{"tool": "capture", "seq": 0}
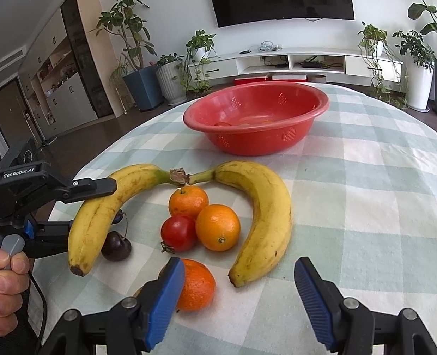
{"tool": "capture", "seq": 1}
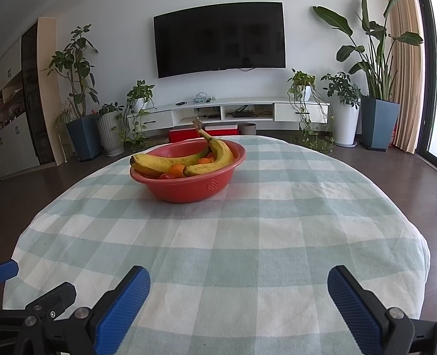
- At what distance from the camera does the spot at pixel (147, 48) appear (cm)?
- Approx. 204.7 cm
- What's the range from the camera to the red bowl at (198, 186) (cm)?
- Approx. 30.0 cm
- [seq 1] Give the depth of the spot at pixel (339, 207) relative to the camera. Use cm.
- Approx. 27.5 cm
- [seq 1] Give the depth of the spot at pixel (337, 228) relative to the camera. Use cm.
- Approx. 23.4 cm
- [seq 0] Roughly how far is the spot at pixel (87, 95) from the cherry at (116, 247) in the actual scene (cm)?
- Approx. 368.6 cm
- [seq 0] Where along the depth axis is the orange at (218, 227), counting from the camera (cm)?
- Approx. 15.2 cm
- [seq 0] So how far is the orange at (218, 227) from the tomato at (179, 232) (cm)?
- Approx. 3.2 cm
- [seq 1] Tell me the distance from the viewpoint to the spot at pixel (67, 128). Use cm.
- Approx. 217.1 cm
